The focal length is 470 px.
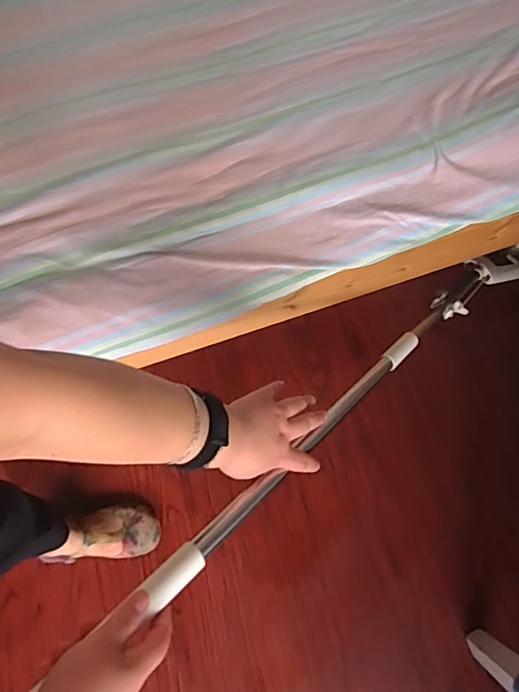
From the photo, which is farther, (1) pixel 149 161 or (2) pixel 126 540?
(2) pixel 126 540

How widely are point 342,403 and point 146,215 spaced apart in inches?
16.39

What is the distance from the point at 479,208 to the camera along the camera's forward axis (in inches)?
27.79

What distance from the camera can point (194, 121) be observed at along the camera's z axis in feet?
2.610

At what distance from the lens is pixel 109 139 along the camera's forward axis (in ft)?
2.598

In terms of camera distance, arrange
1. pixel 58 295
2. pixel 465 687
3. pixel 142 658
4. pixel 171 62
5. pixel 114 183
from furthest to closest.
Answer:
pixel 465 687 → pixel 171 62 → pixel 114 183 → pixel 58 295 → pixel 142 658

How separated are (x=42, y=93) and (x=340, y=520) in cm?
100.9

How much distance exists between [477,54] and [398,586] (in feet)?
3.424

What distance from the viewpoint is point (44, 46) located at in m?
0.873

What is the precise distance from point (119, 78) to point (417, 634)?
1182 mm

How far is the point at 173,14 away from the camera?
88.4cm

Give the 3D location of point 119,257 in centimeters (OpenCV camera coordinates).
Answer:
(-20.6, -14.5, 72.2)

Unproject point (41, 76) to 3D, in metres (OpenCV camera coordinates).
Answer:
(-0.402, -0.511, 0.849)

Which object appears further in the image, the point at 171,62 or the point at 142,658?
the point at 171,62

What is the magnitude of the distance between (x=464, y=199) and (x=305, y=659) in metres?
0.895

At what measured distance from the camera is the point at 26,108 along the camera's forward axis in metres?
0.833

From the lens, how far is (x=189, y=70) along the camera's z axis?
2.726 feet

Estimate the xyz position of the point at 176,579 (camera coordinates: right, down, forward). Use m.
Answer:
(-0.067, 0.191, 0.452)

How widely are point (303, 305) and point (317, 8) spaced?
60.4 centimetres

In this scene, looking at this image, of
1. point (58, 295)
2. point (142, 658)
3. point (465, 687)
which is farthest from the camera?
point (465, 687)

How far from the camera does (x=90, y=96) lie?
0.827m

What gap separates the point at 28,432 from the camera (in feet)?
0.924

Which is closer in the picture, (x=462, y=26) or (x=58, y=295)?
(x=58, y=295)
